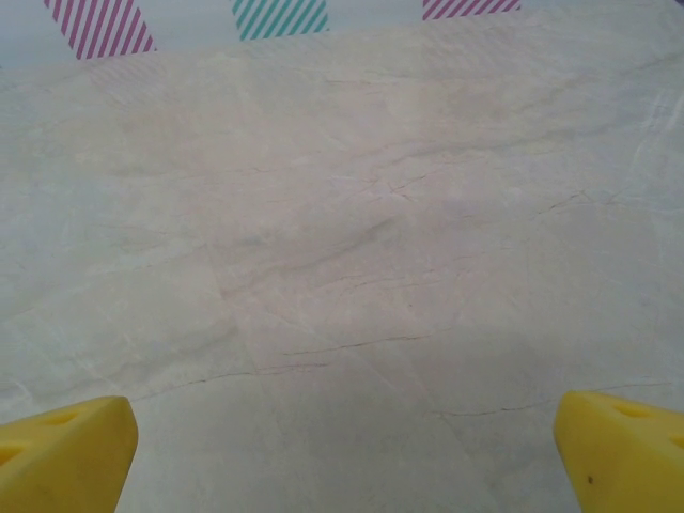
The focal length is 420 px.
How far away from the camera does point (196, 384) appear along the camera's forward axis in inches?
6.98

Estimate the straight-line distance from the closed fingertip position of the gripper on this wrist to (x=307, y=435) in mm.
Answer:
74

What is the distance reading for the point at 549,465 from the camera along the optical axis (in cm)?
14.2

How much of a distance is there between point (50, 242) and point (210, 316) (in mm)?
125

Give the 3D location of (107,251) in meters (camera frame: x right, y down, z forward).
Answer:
(-0.129, -0.004, 0.235)

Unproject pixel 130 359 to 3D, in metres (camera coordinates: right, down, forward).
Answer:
(-0.093, 0.046, 0.189)

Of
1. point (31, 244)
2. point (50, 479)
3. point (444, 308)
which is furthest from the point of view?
point (31, 244)

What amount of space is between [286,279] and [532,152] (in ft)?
0.529

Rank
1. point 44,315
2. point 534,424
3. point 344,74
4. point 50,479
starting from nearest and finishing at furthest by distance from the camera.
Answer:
point 50,479
point 534,424
point 44,315
point 344,74

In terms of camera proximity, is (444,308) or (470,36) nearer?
(444,308)

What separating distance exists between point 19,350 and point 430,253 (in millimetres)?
203

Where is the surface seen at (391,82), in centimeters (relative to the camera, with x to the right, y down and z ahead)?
(4.1, -13.0, 31.1)

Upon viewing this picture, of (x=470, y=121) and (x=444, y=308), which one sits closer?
(x=444, y=308)

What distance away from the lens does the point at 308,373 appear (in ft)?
0.572

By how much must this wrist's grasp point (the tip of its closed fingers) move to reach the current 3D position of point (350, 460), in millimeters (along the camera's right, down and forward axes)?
(3, 38, 58)

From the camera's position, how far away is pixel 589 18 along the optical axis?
1.108ft

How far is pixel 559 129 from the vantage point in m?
0.254

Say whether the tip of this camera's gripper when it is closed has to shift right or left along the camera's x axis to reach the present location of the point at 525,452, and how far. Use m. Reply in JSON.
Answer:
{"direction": "right", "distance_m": 0.064}

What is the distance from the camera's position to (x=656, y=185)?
8.50 inches

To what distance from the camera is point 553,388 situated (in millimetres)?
158

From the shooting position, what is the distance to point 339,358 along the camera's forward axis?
0.177 m

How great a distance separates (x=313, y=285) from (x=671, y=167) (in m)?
0.201

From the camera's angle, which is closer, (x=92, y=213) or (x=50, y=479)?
(x=50, y=479)

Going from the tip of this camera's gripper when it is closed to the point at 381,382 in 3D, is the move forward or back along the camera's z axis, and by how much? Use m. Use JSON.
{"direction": "forward", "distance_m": 0.075}

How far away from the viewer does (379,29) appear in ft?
1.223

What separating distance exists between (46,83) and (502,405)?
1.507ft

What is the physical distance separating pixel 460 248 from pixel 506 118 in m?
0.115
